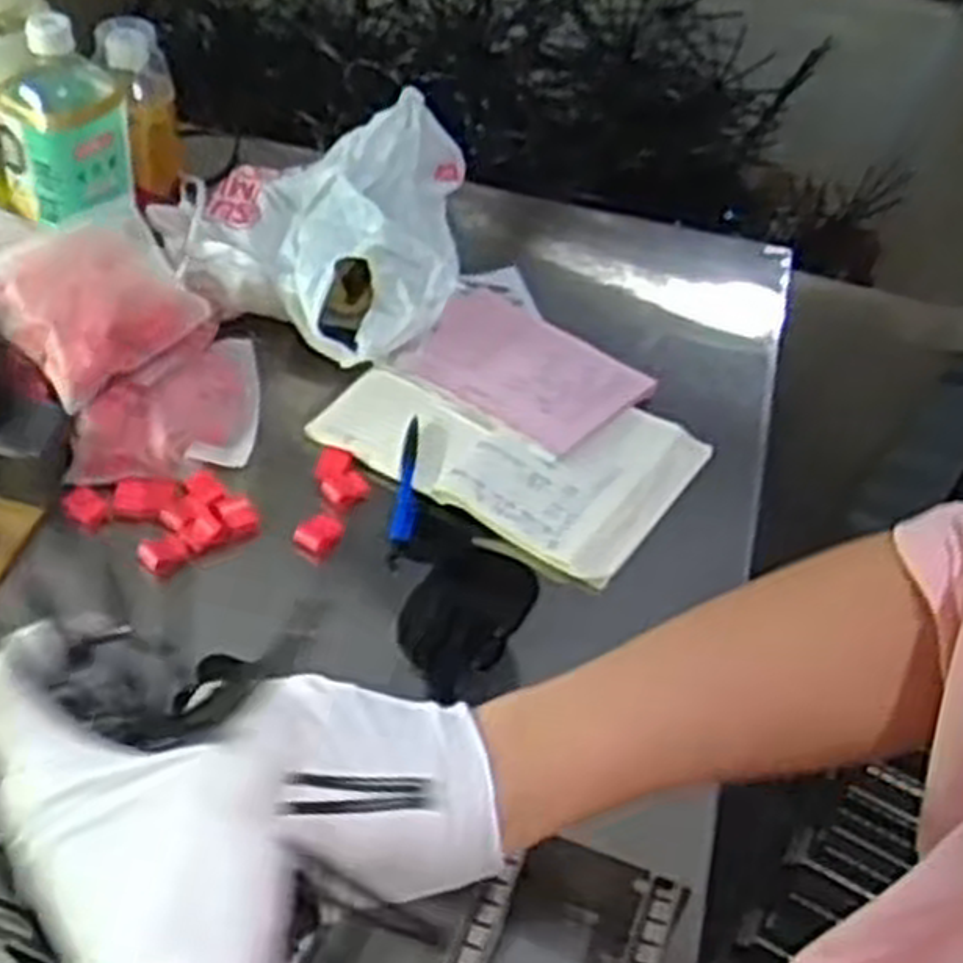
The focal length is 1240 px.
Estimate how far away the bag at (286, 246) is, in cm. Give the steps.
Edges: (186, 285), (464, 157)
Real size ≈ 23.9 cm
Size in pixels = √((464 − 186)² + (285 − 157)²) = 306 px
Depth = focal length × real size / size in pixels = 1240 × 23.9 / 306 = 96.8 cm
